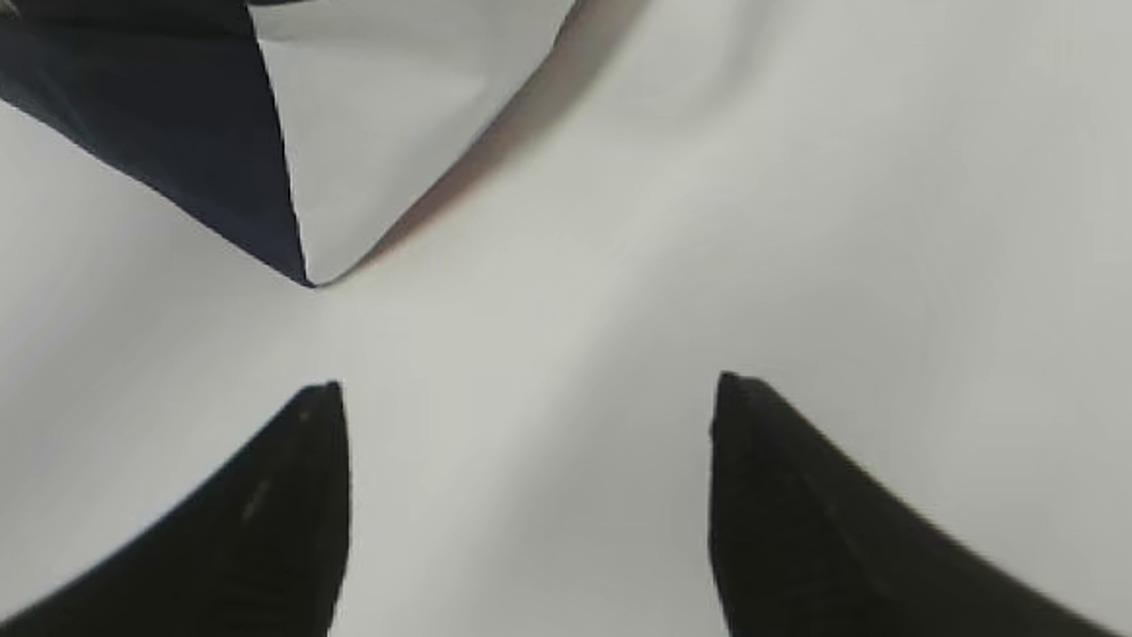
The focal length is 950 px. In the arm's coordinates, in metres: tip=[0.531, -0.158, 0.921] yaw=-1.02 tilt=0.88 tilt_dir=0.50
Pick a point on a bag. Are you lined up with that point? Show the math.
Bag: pixel (275, 16)
Going straight down, the gripper lands at: (489, 585)
Error right in the picture ≈ -0.049 m
Error up in the picture ≈ 0.103 m
Picture right, in the arm's axes = (cos(yaw), sin(yaw)) = (cos(-1.02), sin(-1.02)) = (0.523, -0.852)
Picture up, in the arm's axes = (-sin(yaw), cos(yaw)) = (0.852, 0.523)
Move = error right × picture right + error up × picture up = -0.049 × (0.523, -0.852) + 0.103 × (0.852, 0.523) = (0.062, 0.096) m
New position = tip + move = (0.531, -0.158) + (0.062, 0.096) = (0.593, -0.062) m
Length of the move = √(0.062² + 0.096²) = 0.114 m
Lined up (within 0.02 m)? 0.114 ≥ 0.02, so no
